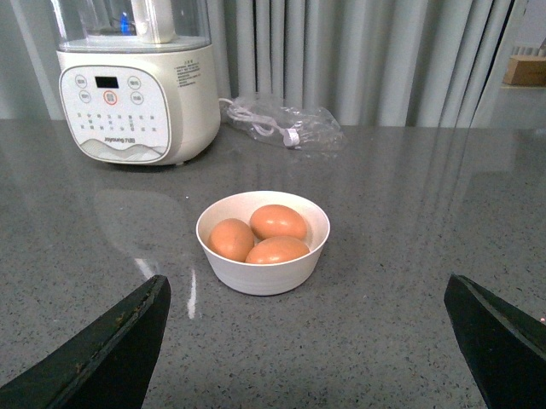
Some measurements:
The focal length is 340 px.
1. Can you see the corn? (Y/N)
N
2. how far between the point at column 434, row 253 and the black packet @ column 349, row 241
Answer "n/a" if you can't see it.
n/a
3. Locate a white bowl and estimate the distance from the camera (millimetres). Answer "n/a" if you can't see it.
column 260, row 276, 263mm
